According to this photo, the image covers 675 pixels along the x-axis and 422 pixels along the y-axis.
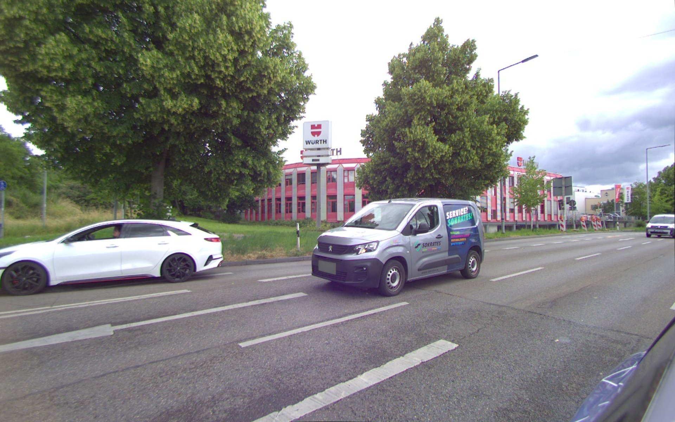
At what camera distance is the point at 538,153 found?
2858cm

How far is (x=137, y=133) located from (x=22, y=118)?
3772mm

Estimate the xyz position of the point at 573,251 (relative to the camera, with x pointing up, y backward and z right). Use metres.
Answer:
(-1.67, -13.64, 9.40)

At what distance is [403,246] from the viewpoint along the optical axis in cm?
638

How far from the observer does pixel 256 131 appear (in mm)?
11242

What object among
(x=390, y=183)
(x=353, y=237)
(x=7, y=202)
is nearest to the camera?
(x=353, y=237)

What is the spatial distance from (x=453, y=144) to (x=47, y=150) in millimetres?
16136

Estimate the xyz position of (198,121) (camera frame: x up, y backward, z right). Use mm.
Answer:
(2175, -9219, -3567)

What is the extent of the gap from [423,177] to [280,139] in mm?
8089

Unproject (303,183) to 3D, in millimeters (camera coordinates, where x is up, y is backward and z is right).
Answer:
(2799, -42730, -3549)

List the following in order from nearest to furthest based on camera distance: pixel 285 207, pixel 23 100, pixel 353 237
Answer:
pixel 353 237, pixel 23 100, pixel 285 207

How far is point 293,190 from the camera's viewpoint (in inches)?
1717

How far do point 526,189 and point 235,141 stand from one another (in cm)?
2612

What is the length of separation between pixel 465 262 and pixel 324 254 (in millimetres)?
3309

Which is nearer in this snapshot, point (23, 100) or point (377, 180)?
point (23, 100)

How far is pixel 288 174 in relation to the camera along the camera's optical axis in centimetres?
4422

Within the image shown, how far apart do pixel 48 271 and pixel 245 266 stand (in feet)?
15.2

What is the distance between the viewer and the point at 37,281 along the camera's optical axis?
6.69m

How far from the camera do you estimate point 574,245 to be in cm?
1624

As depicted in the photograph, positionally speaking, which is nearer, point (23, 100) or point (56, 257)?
point (56, 257)

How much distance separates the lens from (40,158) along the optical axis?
10.6m

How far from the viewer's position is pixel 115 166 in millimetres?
11861
